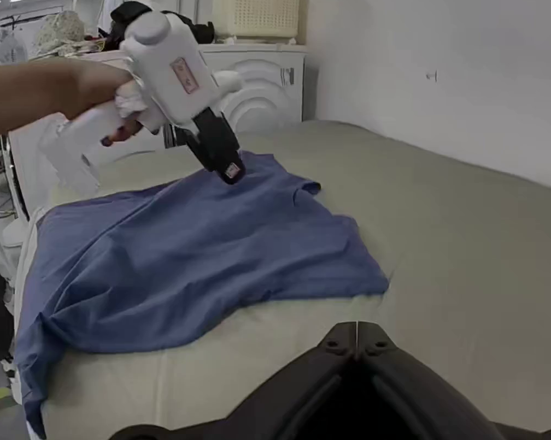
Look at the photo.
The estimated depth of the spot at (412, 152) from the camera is 35.6in.
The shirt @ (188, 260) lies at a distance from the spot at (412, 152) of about 30.3in.
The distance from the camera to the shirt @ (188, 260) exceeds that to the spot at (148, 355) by 5.9in.
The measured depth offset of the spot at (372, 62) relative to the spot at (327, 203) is 21.3in.
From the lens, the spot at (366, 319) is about 12.9in away.
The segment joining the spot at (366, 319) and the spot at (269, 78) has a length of 45.2in.
